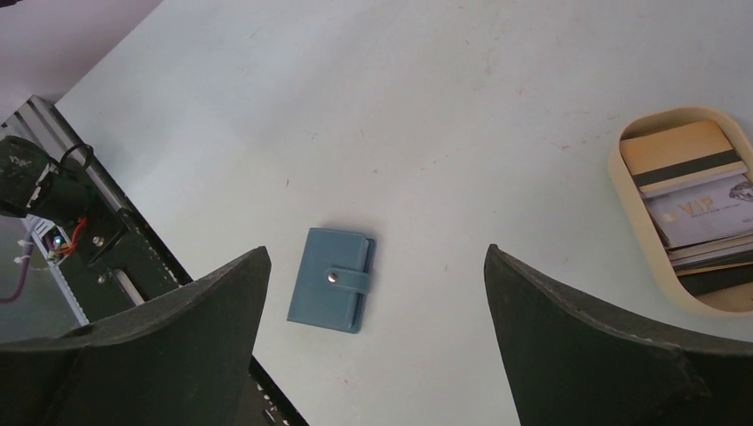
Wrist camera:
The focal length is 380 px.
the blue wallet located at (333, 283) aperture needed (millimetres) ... 78
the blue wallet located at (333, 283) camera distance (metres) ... 0.396
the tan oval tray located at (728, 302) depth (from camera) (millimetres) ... 322
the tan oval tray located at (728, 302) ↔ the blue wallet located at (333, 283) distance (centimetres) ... 35.2
